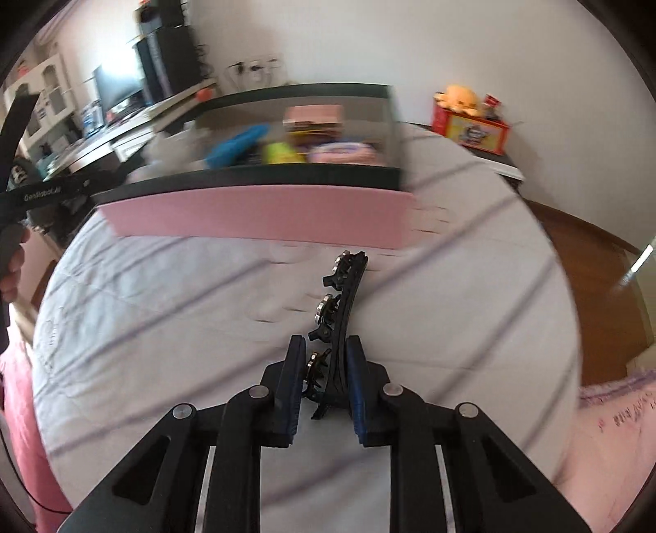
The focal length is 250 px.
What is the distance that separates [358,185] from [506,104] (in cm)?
136.1

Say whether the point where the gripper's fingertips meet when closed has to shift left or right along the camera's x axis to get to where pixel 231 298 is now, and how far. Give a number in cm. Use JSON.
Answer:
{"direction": "left", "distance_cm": 5.7}

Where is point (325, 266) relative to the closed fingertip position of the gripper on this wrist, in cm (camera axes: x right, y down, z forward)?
(0.0, -4.5, 2.6)

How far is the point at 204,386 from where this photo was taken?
11.7cm

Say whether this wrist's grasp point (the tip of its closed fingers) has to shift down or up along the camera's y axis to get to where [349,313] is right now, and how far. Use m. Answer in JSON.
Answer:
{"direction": "up", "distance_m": 0.020}

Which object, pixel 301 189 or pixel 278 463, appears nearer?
pixel 278 463

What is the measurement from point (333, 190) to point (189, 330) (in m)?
0.118

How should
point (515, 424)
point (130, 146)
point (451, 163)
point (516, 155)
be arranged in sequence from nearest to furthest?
point (515, 424) → point (451, 163) → point (130, 146) → point (516, 155)

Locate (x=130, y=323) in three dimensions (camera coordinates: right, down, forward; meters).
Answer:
(-0.139, 0.031, 0.141)

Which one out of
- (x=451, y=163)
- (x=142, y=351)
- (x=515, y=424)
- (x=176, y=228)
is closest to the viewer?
(x=515, y=424)

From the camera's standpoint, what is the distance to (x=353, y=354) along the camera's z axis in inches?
3.85

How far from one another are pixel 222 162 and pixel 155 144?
0.216ft

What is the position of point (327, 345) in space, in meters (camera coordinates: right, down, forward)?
(0.002, 0.033, 0.125)

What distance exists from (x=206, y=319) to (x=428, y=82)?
1.288 meters

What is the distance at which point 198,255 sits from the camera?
6.77 inches

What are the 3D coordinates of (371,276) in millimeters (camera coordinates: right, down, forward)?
(28, -2, 148)

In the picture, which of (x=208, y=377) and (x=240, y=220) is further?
(x=240, y=220)

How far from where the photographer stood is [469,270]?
0.143 metres

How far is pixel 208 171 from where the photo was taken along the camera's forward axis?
0.133m

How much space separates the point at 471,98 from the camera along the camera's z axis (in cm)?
69.2

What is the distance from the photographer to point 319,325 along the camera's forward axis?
0.127 m

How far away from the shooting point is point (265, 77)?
3.013 feet

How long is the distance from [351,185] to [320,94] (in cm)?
23.8

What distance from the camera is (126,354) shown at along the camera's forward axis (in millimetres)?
128

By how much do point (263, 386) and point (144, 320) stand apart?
0.122 m

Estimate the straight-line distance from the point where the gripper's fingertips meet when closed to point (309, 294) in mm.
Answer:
33

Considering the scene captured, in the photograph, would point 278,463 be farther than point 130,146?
No
